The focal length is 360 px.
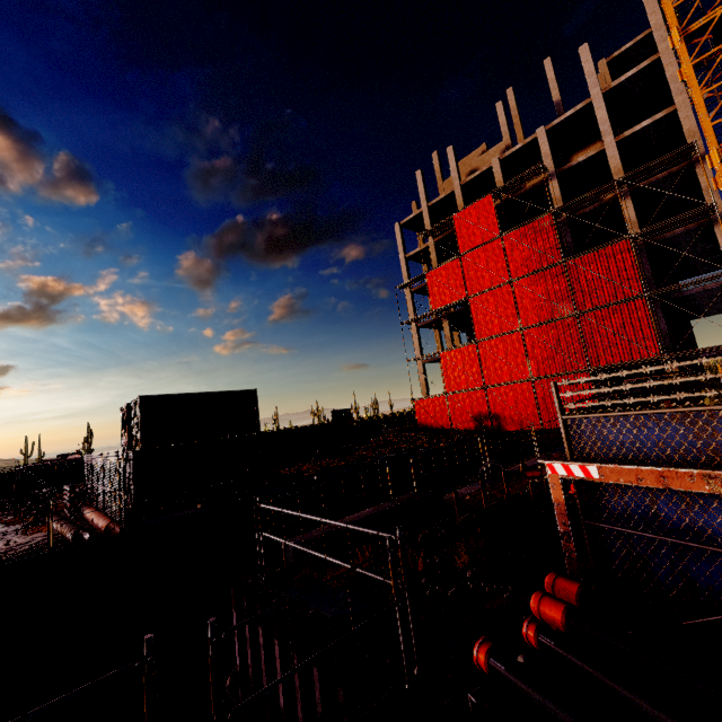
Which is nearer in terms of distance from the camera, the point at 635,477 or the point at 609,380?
the point at 635,477

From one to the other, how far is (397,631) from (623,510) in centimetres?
295

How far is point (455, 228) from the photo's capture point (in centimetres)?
3559

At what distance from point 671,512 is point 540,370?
2648 centimetres

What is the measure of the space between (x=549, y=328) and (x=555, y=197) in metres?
10.4

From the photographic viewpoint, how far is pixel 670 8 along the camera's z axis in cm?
1347

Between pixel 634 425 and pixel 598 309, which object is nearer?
pixel 634 425

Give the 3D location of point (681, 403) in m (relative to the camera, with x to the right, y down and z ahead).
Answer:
(10.34, 1.36, 11.63)

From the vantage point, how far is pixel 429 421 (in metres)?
35.0

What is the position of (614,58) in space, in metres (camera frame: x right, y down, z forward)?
(23.02, -27.53, 32.81)

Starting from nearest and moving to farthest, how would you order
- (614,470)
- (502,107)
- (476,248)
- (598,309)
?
1. (614,470)
2. (598,309)
3. (476,248)
4. (502,107)

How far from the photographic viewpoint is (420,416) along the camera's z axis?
3584 centimetres

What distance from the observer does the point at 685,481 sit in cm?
284

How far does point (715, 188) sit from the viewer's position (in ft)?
46.7

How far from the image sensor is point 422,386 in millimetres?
38094

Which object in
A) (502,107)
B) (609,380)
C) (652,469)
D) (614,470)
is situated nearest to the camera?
(652,469)

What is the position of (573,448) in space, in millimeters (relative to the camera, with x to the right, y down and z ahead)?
(2414, 992, 4098)

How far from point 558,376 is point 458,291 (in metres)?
11.2

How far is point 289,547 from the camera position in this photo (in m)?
6.81

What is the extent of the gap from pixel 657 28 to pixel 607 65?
10853 millimetres

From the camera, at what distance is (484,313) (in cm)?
3083

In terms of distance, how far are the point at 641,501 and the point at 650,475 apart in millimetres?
604

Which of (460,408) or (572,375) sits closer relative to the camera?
(572,375)
